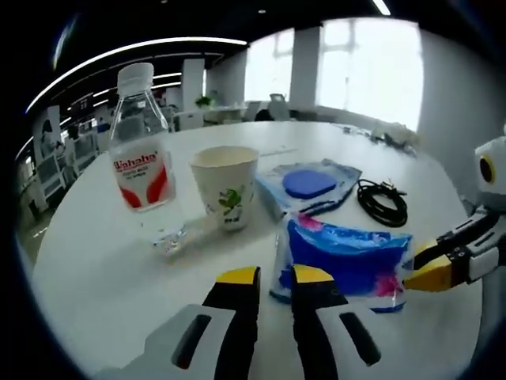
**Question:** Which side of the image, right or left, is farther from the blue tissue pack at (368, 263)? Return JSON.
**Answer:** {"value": "left"}

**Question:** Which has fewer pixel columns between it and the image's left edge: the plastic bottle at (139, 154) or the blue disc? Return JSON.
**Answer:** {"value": "the plastic bottle"}

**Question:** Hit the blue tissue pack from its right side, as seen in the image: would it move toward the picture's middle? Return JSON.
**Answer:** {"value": "yes"}

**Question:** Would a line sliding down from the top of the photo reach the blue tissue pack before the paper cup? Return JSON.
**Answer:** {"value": "no"}

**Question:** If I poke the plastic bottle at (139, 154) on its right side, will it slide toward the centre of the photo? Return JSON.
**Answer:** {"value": "no"}

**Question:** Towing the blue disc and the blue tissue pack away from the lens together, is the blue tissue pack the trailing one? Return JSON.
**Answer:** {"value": "yes"}

